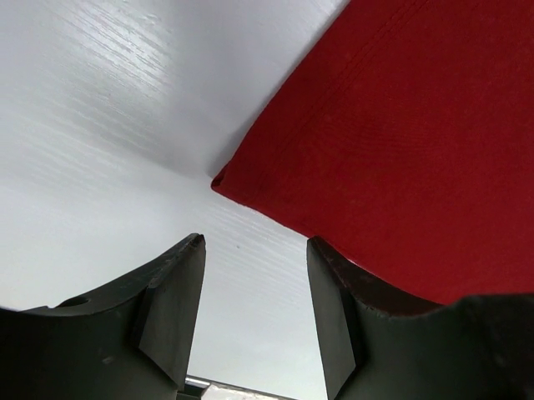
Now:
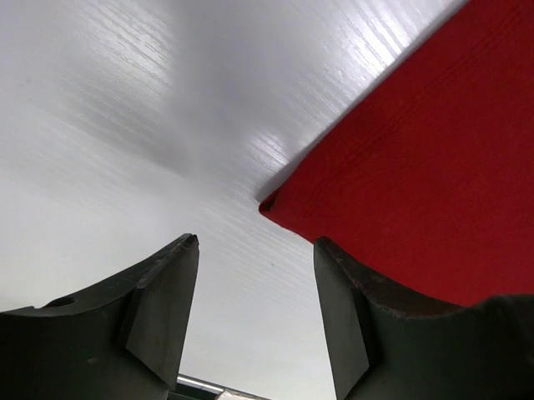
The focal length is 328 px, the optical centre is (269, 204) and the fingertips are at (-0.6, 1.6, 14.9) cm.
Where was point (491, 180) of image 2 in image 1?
[459, 140]
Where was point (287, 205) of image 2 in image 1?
[239, 178]
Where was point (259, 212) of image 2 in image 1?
[212, 189]
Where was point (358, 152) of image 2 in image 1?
[310, 115]
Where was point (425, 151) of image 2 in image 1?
[383, 110]
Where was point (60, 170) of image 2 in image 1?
out of view
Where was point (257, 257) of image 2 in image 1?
[220, 239]
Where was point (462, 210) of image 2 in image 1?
[433, 176]
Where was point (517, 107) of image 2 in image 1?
[478, 55]
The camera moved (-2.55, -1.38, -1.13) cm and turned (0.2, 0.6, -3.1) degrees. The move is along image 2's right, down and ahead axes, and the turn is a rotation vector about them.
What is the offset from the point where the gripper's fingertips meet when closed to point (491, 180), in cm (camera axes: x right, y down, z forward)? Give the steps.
Match in image 1: (459, 140)
Lens distortion: small
With the camera's turn undone = (459, 140) rotated by (-0.2, -0.6, 3.1) degrees = (457, 152)
Parallax in x = 457 - 491 = -34 px
Pixels from centre = 457 - 269 = 188 px
Depth = (focal length * move right - pixels from centre * move ahead) / parallax = (328 * (-2.55) - 188 * (-1.13)) / (-34) = (-836.4 - (-212.44)) / (-34) = -623.96 / (-34) = 18.4 cm
Right of the camera ~ 12.6 cm
Down from the camera ~ -1.4 cm
From the fingertips = (right, down, depth) - fingertips = (12.6, -1.4, 18.4) - (-0.6, 1.6, 14.9) = (13.2, -3.0, 3.5) cm
Between the fingers? no
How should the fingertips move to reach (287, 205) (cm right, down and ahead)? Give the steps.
Match in image 1: (239, 178)
Lens distortion: small
With the camera's turn undone = (239, 178) rotated by (-0.2, -0.6, 3.1) degrees = (237, 177)
Parallax in x = 237 - 287 = -50 px
Pixels from centre = 237 - 269 = -32 px
Depth = (focal length * move right - pixels from centre * move ahead) / parallax = (328 * (-2.55) - (-32) * (-1.13)) / (-50) = (-836.4 - 36.16) / (-50) = -872.56 / (-50) = 17.5 cm
Right of the camera = (x - centre x) * depth / focal length = (287 - 269) * 17.5 / 328 = 1.0 cm
Down from the camera = (y - centre y) * depth / focal length = (205 - 204) * 17.5 / 328 = 0.1 cm
From the fingertips = (right, down, depth) - fingertips = (1.0, 0.1, 17.5) - (-0.6, 1.6, 14.9) = (1.6, -1.5, 2.6) cm
Between the fingers? no
